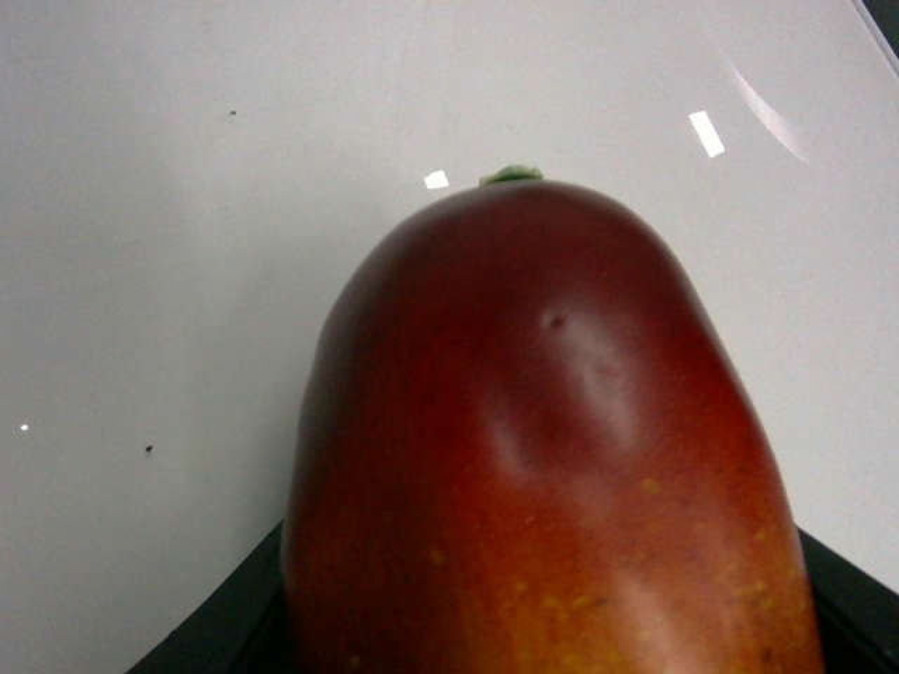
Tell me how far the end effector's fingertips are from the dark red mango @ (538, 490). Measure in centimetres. 4.2 cm
